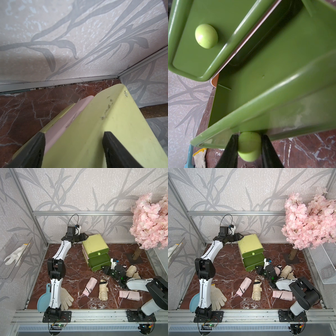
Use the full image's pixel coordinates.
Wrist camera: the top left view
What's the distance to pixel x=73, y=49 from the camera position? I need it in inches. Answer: 10.5 inches.
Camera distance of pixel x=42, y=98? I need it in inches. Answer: 12.0 inches.
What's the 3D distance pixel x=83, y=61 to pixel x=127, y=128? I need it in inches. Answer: 10.4 inches.
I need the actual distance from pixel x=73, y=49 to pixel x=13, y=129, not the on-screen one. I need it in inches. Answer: 10.1 inches.
